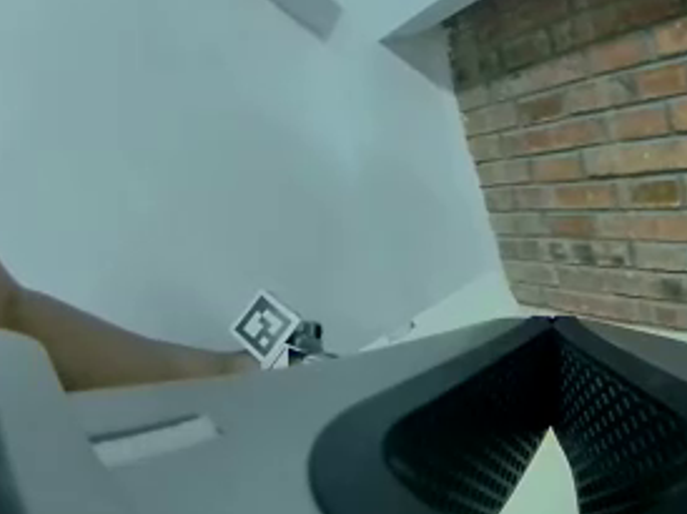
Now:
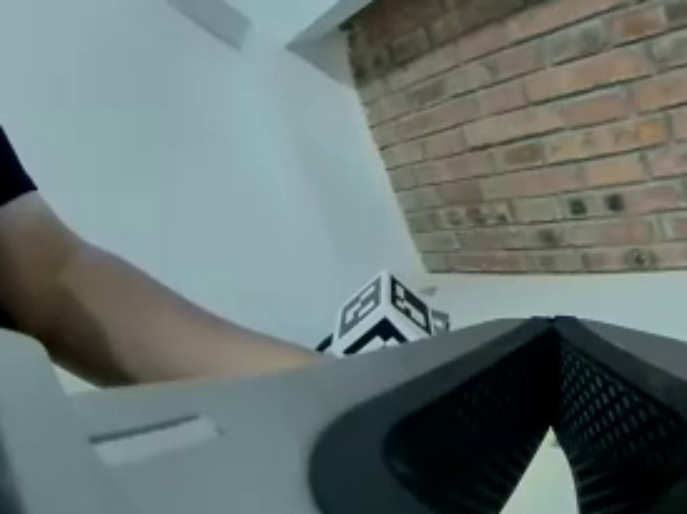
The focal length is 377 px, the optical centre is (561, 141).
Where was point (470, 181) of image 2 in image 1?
[583, 213]
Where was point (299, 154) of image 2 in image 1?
[387, 163]
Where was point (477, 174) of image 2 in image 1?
[594, 206]
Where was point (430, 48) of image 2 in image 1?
[551, 55]
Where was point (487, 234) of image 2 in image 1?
[596, 274]
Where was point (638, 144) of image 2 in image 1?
out of view
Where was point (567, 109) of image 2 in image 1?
out of view
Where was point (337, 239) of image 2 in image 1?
[421, 261]
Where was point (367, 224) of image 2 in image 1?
[455, 246]
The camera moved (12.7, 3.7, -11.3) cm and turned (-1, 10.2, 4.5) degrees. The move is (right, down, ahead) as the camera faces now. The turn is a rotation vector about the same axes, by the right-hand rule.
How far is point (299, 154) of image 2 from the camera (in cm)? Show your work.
Match in image 1: (387, 163)
Lens distortion: too large to triangulate
Depth by eye ≈ 76.4 cm
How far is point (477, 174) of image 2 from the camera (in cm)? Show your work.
Match in image 1: (594, 206)
Lens distortion: small
With the camera's turn undone = (594, 206) rotated by (1, -10.2, -4.5) degrees = (532, 199)
Shift in x = 532 - 477 = 55 px
Pixels from centre = 532 - 561 = -29 px
Depth = (focal length · move right - pixels from centre · move ahead) / shift = (377 · 12.7 - (-29) · (-11.3)) / 55 = (4787.9 - 327.7) / 55 = 4460.2 / 55 = 81.1 cm
